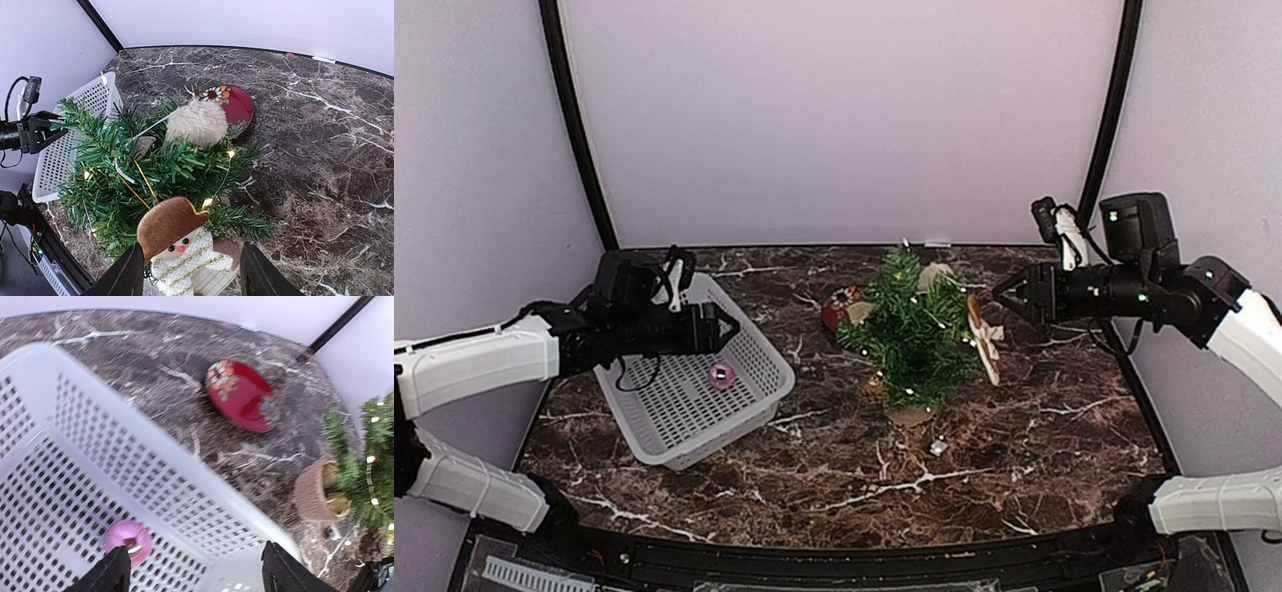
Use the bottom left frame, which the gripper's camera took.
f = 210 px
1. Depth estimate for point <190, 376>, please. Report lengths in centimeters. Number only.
34.7
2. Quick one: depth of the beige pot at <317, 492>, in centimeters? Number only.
27.5
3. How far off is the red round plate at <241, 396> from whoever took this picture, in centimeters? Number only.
36.7
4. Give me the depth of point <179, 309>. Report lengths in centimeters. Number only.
43.9
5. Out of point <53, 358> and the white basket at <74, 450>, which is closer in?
point <53, 358>
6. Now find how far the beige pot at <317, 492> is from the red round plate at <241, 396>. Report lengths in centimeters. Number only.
20.9
